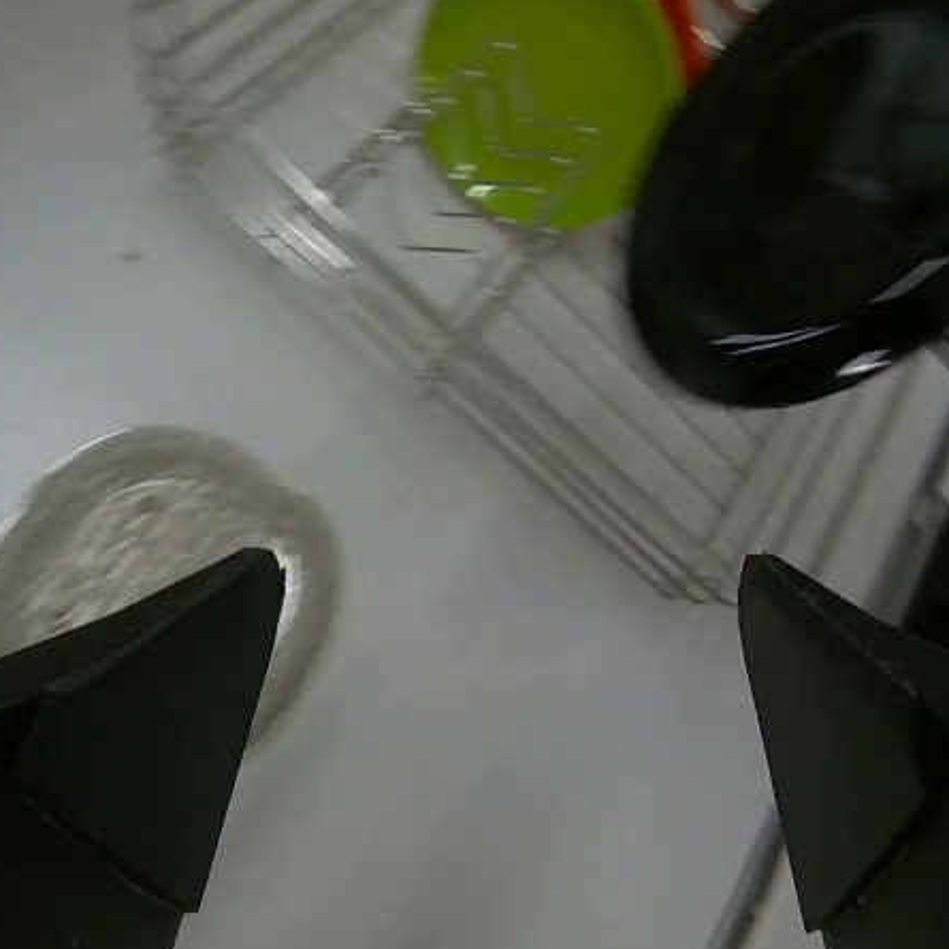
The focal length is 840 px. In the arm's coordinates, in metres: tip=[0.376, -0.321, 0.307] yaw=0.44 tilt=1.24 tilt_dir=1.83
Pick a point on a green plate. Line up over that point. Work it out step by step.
Green plate: pixel (547, 54)
Where the gripper would land: (248, 677)
Offset right in the image ≈ 0.104 m
Offset up in the image ≈ 0.321 m
Image right, in the arm's axes = (cos(yaw), sin(yaw)) = (cos(0.44), sin(0.44)) = (0.905, 0.426)
Image up, in the arm's axes = (-sin(yaw), cos(yaw)) = (-0.426, 0.905)
Move = offset right × image right + offset up × image up = 0.104 × (0.905, 0.426) + 0.321 × (-0.426, 0.905) = (-0.043, 0.335) m
Goal = tip + move = (0.376, -0.321) + (-0.043, 0.335) = (0.333, 0.014) m
Length of the move = √((-0.043)² + 0.335²) = 0.338 m
Already lined up (within 0.02 m)? 0.338 ≥ 0.02, so no
